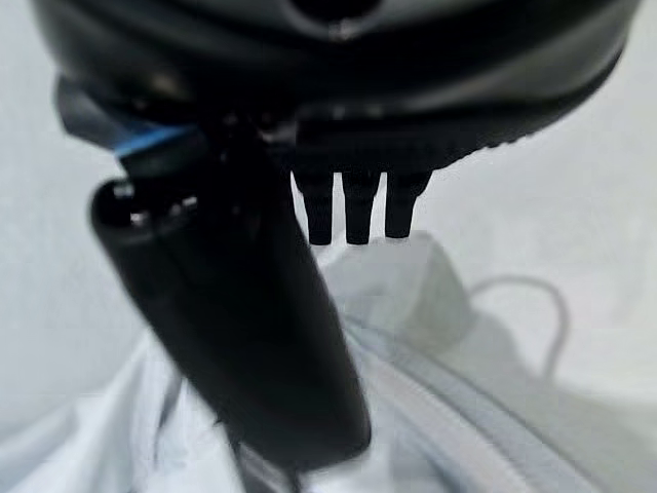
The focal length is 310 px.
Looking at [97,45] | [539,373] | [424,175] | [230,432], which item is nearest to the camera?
[97,45]

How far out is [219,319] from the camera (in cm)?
6.2

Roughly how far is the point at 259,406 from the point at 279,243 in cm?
4.1

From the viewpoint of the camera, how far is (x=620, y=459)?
0.552ft

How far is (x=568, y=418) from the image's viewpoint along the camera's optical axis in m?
0.18

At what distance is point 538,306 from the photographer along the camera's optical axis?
21.2cm

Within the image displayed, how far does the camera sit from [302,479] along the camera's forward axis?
0.10 metres

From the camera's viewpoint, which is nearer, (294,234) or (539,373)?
(294,234)

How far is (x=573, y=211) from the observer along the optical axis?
22.5 cm

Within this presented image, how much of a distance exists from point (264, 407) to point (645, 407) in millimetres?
228

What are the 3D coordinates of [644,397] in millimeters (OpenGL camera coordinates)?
(184, -82, -177)

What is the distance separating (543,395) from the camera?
193mm

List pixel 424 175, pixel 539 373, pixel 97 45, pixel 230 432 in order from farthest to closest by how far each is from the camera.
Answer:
pixel 539 373 > pixel 424 175 > pixel 230 432 > pixel 97 45

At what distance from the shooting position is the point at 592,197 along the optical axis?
0.736 feet

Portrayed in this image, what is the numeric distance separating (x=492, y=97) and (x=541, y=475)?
0.516 feet

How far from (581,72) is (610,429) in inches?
8.10

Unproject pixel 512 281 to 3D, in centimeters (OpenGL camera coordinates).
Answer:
(13.1, -1.8, -22.0)

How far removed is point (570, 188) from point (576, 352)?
4.69 inches

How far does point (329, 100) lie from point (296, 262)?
0.03 meters

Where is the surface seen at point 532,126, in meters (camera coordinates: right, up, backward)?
(0.045, 0.029, -0.068)

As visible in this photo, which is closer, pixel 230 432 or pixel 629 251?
pixel 230 432

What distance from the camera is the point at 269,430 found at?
7.9 centimetres

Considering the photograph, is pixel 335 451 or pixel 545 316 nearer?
pixel 335 451
